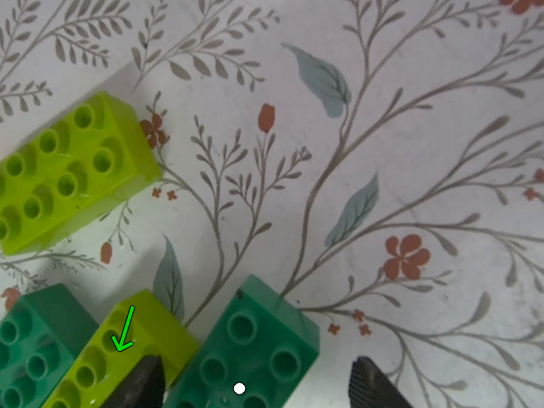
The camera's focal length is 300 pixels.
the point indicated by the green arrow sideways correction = left 4.9 cm
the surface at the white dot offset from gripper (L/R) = left 0.6 cm
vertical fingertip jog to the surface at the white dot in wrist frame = down 0.4 cm
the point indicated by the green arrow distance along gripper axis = 1.0 cm
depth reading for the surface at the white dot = 9.6 cm
